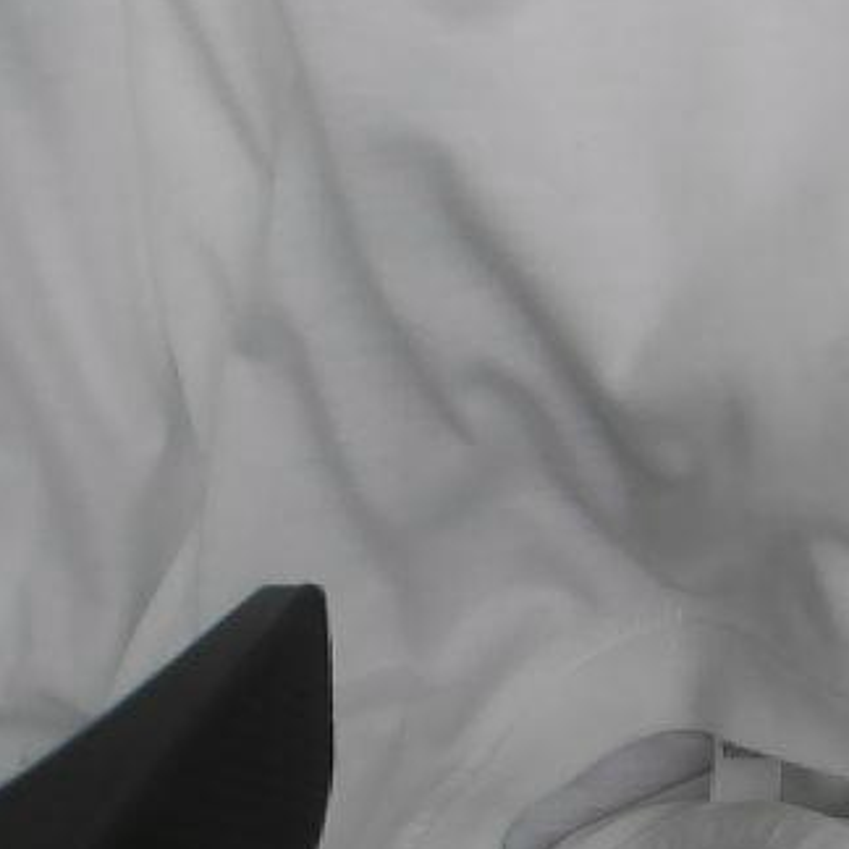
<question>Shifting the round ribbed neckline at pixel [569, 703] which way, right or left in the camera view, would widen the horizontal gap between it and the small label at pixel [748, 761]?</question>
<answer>left</answer>
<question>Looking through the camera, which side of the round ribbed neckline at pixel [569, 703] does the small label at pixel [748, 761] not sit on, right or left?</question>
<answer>left</answer>
